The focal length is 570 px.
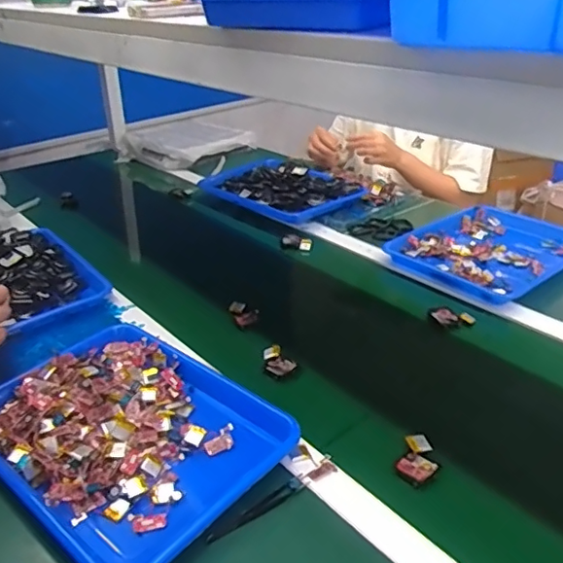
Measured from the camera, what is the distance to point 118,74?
138.3cm

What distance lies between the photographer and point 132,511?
0.533m

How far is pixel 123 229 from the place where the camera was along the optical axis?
60.21 inches

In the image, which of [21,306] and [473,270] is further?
[473,270]

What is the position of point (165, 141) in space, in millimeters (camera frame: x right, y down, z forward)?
(-309, -374, 1491)

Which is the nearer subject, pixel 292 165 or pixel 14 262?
pixel 14 262

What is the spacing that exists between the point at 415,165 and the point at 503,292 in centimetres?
49.4

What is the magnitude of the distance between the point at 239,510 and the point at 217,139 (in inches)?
45.79

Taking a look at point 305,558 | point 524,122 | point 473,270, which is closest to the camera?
point 524,122

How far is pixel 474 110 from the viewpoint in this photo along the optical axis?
36.5 cm

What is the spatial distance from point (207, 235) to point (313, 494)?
3.327ft

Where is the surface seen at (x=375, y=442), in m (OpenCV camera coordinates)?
(0.100, 0.173, 0.612)

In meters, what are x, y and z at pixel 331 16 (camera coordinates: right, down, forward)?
(0.038, -0.205, 0.437)

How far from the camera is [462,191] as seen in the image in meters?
1.305

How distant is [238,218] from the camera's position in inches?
49.91

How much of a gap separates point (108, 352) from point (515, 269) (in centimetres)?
66.0

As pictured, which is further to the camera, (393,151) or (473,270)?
(393,151)

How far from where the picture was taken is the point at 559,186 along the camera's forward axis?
2.414 meters

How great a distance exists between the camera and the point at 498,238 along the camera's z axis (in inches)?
41.17

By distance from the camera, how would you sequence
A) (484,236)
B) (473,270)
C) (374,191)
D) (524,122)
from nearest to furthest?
1. (524,122)
2. (473,270)
3. (484,236)
4. (374,191)

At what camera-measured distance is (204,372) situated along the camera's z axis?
2.253 ft

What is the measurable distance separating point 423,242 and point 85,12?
645 millimetres

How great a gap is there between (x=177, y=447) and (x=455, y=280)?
0.521 meters
